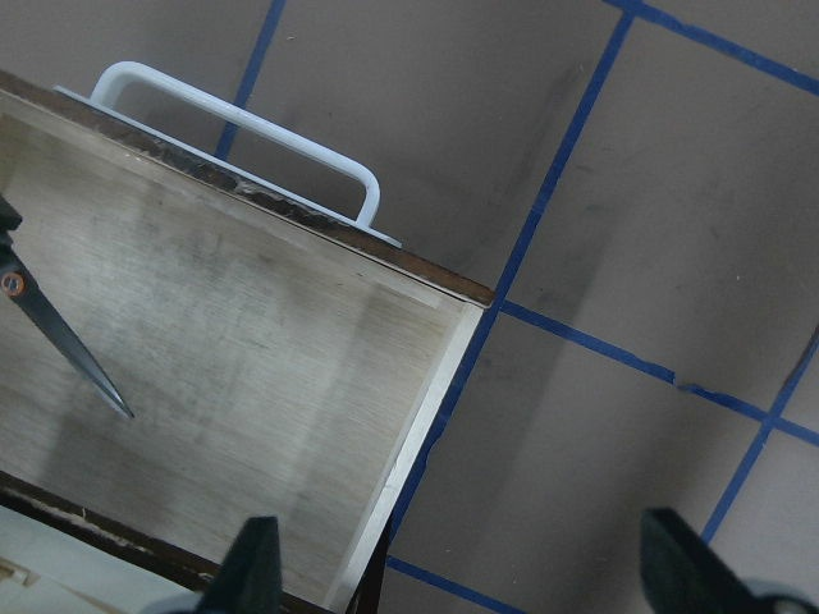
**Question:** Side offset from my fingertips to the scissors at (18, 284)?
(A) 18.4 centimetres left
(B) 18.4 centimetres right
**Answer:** A

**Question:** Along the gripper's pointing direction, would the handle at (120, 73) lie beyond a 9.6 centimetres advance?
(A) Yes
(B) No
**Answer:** A

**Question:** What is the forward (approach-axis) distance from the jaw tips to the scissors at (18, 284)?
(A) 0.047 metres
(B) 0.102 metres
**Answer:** B

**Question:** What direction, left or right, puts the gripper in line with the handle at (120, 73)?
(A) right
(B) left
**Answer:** B

